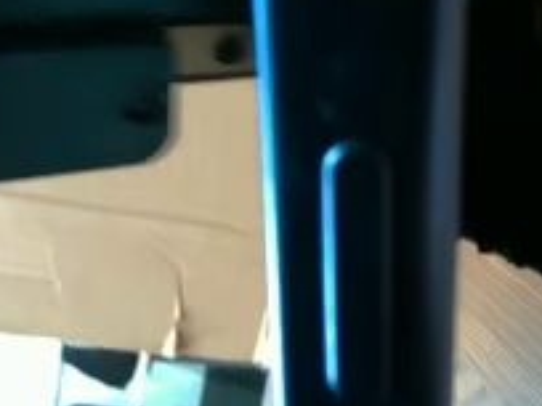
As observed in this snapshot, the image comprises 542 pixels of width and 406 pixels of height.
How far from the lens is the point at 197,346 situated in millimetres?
974

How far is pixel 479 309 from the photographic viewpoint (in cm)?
47.1

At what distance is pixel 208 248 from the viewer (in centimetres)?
94.5

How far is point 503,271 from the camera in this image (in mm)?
448

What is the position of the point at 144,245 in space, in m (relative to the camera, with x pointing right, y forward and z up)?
(-0.129, 0.934, -0.045)

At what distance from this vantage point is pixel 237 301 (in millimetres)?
968

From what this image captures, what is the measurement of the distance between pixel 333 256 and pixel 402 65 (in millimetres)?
13

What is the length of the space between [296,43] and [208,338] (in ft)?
3.080

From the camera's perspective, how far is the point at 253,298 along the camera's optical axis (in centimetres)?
97.0

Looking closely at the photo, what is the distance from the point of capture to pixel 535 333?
40.7cm

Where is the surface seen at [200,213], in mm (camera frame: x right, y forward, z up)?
(-71, 933, -12)

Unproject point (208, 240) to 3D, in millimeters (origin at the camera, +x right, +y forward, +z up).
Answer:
(-63, 944, -40)

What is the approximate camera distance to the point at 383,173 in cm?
5.5

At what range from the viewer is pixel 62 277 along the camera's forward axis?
930mm
